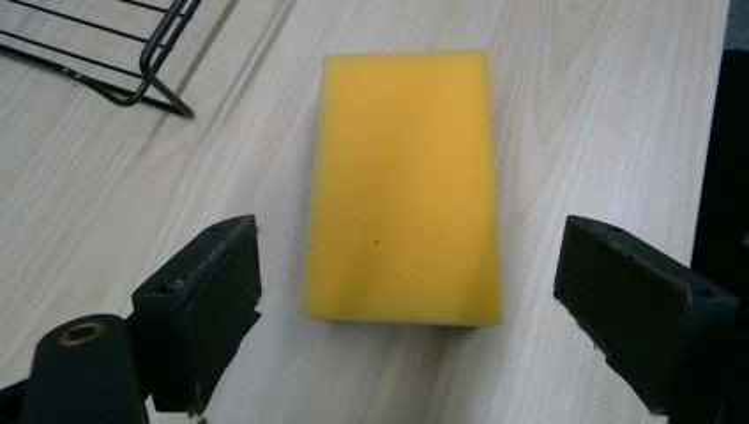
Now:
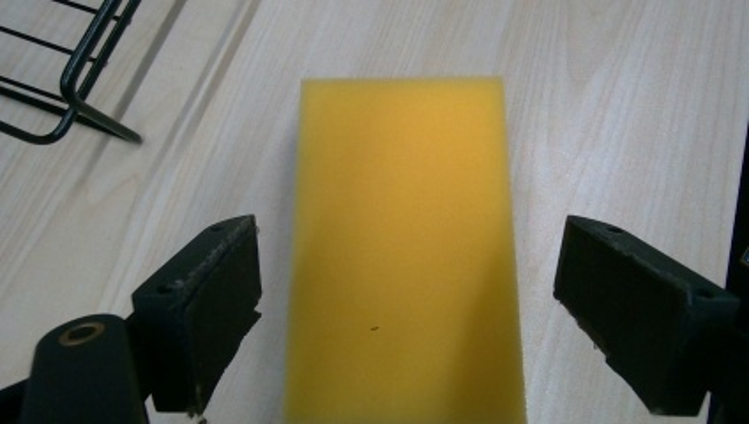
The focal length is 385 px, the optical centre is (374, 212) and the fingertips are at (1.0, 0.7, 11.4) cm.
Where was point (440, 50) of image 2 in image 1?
[441, 41]
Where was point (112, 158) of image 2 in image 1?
[169, 130]
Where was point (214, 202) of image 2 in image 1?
[250, 164]
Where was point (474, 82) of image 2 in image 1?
[462, 55]
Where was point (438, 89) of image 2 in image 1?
[433, 61]
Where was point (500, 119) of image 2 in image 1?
[486, 91]
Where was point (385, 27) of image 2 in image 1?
[396, 24]
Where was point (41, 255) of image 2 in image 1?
[110, 206]
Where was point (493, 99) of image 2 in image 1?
[480, 72]
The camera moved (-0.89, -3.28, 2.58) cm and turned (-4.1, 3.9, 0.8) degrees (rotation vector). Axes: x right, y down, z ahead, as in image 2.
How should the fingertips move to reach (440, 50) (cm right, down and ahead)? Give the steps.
Same point in image 1: (441, 41)
Lens distortion: small
Without the rotation = (441, 41) rotated by (4.1, -3.9, -0.8) degrees = (414, 8)
Parallax in y = 8 - 50 = -42 px
Pixels from centre = 8 - 212 = -204 px
Depth = (focal length × move down - pixels from centre × move ahead) / parallax = (385 × (-3.28) - (-204) × 2.58) / (-42) = (-1262.8 - (-526.32)) / (-42) = -736.48 / (-42) = 17.5 cm
Right of the camera = (x - centre x) × depth / focal length = (440 - 374) × 17.5 / 385 = 3.0 cm
Down from the camera = (y - centre y) × depth / focal length = (50 - 212) × 17.5 / 385 = -7.4 cm
From the fingertips = (right, down, depth) - fingertips = (3.0, -7.4, 17.5) - (1.0, 0.7, 11.4) = (2.0, -8.1, 6.1) cm
If I closed now, would that point be between the fingertips? no
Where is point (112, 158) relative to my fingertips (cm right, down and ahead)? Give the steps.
Same point in image 1: (169, 130)
Lens distortion: small
Without the rotation = (169, 130) rotated by (4.1, -3.9, -0.8) degrees = (128, 100)
Parallax in y = 100 - 158 = -58 px
Pixels from centre = 100 - 212 = -112 px
Depth = (focal length × move down - pixels from centre × move ahead) / parallax = (385 × (-3.28) - (-112) × 2.58) / (-58) = (-1262.8 - (-288.96)) / (-58) = -973.84 / (-58) = 16.8 cm
Right of the camera = (x - centre x) × depth / focal length = (112 - 374) × 16.8 / 385 = -11.4 cm
Down from the camera = (y - centre y) × depth / focal length = (158 - 212) × 16.8 / 385 = -2.4 cm
From the fingertips = (right, down, depth) - fingertips = (-11.4, -2.4, 16.8) - (1.0, 0.7, 11.4) = (-12.4, -3.1, 5.4) cm
If I closed now, would that point be between the fingertips? no
